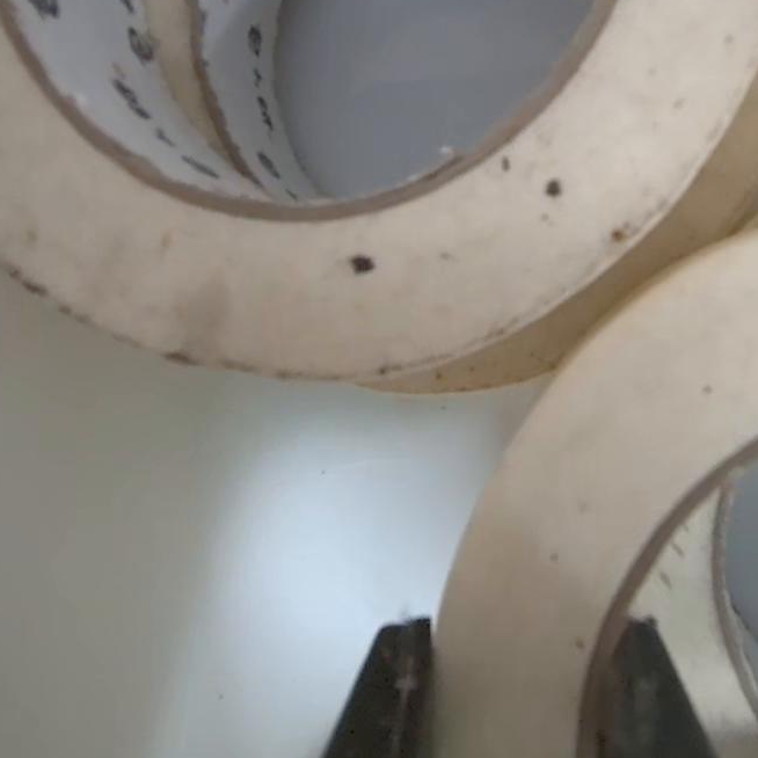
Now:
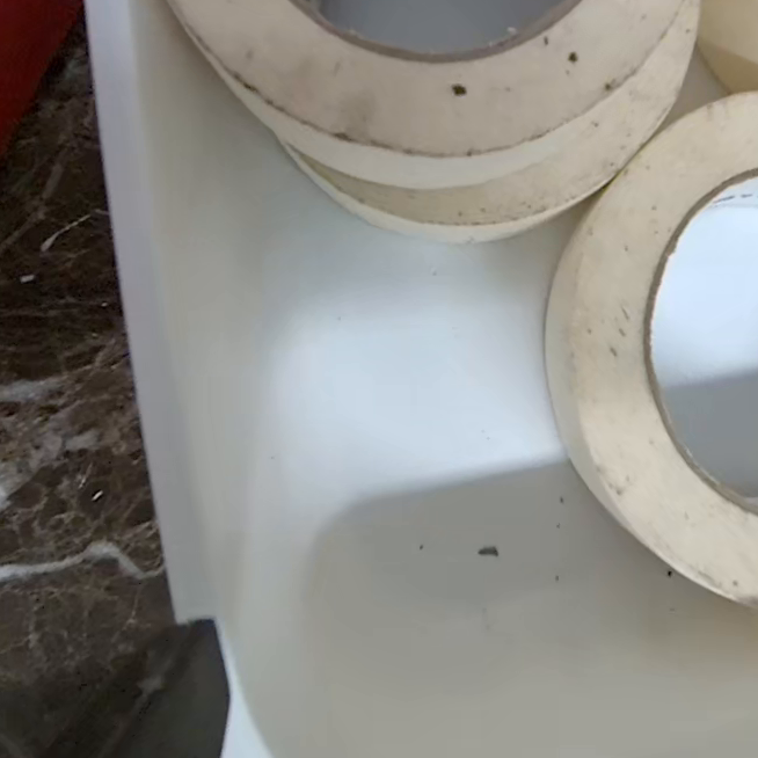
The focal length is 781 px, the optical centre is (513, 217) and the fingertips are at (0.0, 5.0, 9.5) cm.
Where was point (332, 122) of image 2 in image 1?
[160, 334]
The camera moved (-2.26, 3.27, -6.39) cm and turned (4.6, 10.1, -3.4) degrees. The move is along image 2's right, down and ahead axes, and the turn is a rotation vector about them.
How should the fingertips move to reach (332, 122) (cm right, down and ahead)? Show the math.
In image 1: (160, 334)
Lens distortion: small
With the camera's turn undone = (160, 334) rotated by (-4.6, -10.1, 3.4) degrees = (-39, 387)
Disparity in x = -39 - 332 = -371 px
Pixels from centre = -39 - 513 = -552 px
Depth = (focal length × move right - pixels from centre × move ahead) / disparity = (781 × (-2.26) - (-552) × (-6.39)) / (-371) = (-1765.06 - 3527.28) / (-371) = -5292.34 / (-371) = 14.3 cm
Right of the camera = (x - centre x) × depth / focal length = (332 - 513) × 14.3 / 781 = -3.3 cm
Down from the camera = (y - centre y) × depth / focal length = (122 - 217) × 14.3 / 781 = -1.7 cm
From the fingertips = (right, down, depth) - fingertips = (-3.3, -1.7, 14.3) - (0.0, 5.0, 9.5) = (-3.3, -6.7, 4.8) cm
Would closing now pinch that exact spot? no
